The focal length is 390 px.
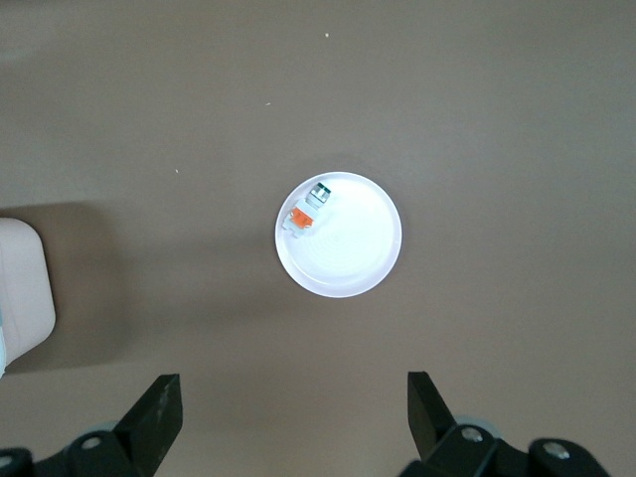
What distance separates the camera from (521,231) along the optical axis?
0.576 meters

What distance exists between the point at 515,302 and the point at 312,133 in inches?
15.80

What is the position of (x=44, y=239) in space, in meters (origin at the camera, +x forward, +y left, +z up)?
(0.583, 0.422, 0.000)

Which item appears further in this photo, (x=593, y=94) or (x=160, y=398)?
(x=593, y=94)

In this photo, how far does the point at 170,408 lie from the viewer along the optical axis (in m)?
0.139

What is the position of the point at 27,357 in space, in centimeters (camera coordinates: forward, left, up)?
(60.4, 46.5, -18.6)

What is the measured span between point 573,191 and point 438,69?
27.1cm

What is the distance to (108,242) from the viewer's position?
1.912ft

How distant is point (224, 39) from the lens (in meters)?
0.550

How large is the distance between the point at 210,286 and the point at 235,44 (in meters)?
0.359

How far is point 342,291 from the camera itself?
0.577 m

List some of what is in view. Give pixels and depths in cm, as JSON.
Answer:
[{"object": "connector", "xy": [301, 217], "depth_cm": 54.7}, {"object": "box", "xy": [25, 288], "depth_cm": 52.1}]

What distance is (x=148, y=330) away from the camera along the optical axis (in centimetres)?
59.7

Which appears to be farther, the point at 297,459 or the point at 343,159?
the point at 297,459

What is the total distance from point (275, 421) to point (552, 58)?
0.688 m

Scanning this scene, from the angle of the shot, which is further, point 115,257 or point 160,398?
point 115,257

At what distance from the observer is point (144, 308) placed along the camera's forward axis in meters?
0.593

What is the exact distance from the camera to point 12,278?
1.629ft
